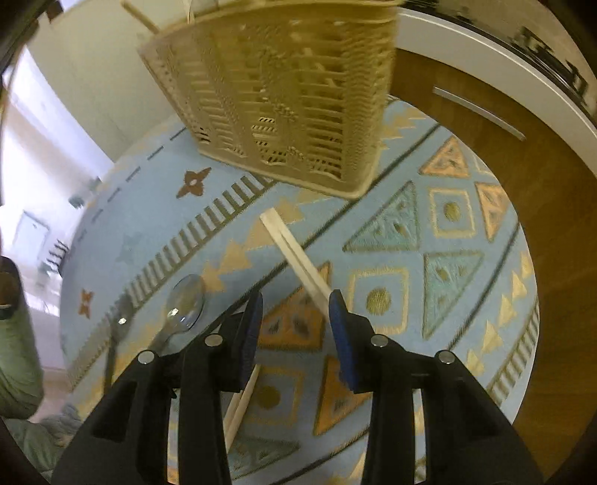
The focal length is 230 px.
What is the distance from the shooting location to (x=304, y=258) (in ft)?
0.55

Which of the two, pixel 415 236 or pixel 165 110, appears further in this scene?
pixel 165 110

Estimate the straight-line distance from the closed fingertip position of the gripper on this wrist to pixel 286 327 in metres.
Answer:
0.03

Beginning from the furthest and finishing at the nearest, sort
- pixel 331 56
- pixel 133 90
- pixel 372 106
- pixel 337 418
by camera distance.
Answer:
pixel 133 90
pixel 337 418
pixel 372 106
pixel 331 56

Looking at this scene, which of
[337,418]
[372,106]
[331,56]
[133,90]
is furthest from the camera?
[133,90]

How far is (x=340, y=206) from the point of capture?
0.583 ft

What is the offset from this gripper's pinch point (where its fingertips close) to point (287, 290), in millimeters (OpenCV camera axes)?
(-8, -3, 30)

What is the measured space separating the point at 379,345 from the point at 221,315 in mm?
125

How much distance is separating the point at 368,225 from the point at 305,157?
69mm

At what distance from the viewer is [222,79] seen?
10.9cm

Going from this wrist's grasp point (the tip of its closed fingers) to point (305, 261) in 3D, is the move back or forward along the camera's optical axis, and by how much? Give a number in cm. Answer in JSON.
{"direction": "forward", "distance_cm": 3.6}

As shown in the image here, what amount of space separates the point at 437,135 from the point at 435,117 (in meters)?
0.09

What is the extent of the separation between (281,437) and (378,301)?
122 mm

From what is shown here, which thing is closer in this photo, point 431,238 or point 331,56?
point 331,56

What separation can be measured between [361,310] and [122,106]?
0.65m

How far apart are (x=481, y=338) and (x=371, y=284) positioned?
105mm

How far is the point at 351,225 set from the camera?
17.1cm

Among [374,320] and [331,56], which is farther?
[374,320]

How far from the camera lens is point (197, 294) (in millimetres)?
167

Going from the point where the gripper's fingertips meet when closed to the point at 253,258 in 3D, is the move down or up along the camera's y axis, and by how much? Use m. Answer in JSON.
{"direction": "up", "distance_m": 0.025}

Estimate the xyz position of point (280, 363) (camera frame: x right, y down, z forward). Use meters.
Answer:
(-0.011, 0.082, 0.141)

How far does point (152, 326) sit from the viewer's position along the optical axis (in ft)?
0.53

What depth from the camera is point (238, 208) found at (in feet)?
0.63

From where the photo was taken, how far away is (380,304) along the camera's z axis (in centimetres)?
14.7

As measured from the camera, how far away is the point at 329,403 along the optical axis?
126 millimetres

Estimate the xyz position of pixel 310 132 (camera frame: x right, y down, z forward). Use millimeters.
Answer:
(8, -69, 131)

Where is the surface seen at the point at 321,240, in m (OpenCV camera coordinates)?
(0.018, -0.001, 0.170)
